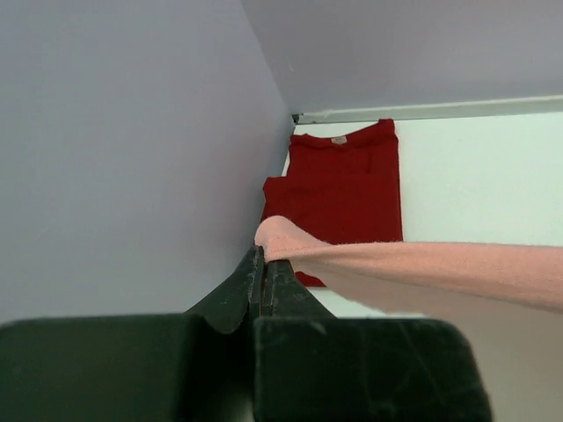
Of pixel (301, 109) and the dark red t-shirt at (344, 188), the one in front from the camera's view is the dark red t-shirt at (344, 188).
